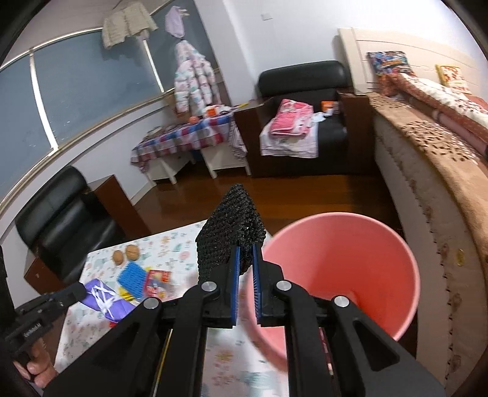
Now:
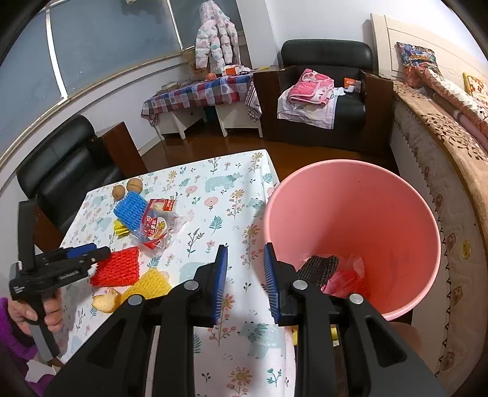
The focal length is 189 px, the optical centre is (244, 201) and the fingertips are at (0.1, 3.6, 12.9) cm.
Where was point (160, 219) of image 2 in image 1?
[160, 289]
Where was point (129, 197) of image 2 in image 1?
[129, 267]
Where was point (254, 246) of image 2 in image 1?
[243, 309]
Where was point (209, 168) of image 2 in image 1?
[197, 233]
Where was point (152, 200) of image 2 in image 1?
[150, 271]
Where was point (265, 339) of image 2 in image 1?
[259, 384]
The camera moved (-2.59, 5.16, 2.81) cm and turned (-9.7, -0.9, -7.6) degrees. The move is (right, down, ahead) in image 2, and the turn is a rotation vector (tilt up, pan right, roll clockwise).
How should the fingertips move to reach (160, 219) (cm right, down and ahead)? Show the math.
Match in image 1: (160, 289)
Lens distortion: too large to triangulate
Depth by eye ≈ 25.6 cm
Right of the camera ≈ -12.3 cm
Down from the camera ≈ 2.7 cm
From the fingertips = (right, down, depth) - fingertips = (-12.3, 2.7, 25.6) - (0.1, 3.6, 12.9) = (-12.4, -0.9, 12.7) cm
Between the fingers? no
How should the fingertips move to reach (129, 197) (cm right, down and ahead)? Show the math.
Match in image 1: (129, 267)
Lens distortion: too large to triangulate
Depth by eye ≈ 28.5 cm
Right of the camera ≈ -20.1 cm
Down from the camera ≈ -0.7 cm
From the fingertips = (right, down, depth) - fingertips = (-20.1, -0.7, 28.5) - (0.1, 3.6, 12.9) = (-20.2, -4.3, 15.6) cm
Between the fingers? no
